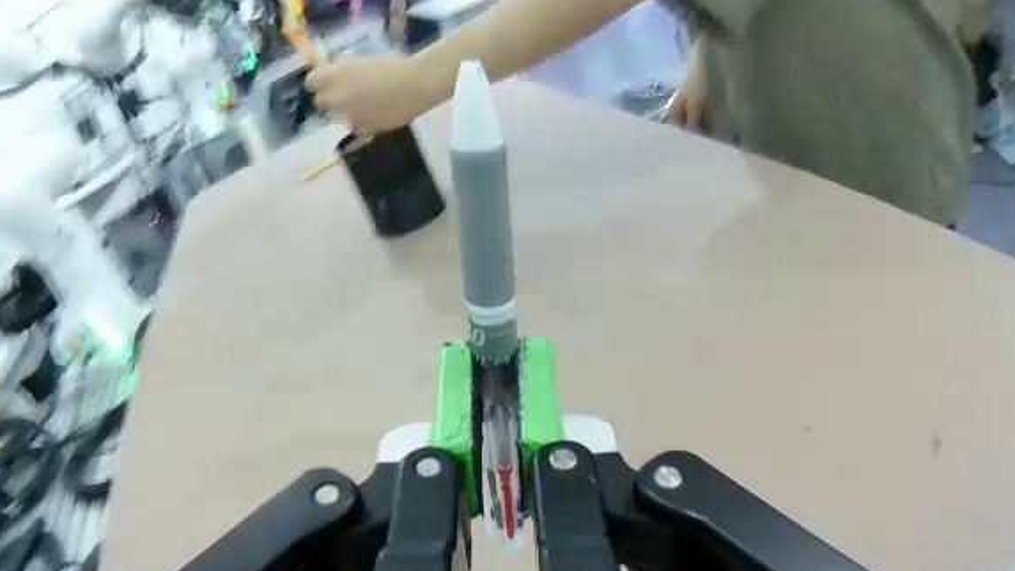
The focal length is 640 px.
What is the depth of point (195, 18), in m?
1.057
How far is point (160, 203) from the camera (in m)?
2.677
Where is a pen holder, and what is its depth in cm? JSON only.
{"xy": [388, 169], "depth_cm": 59.7}
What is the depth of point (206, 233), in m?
0.895
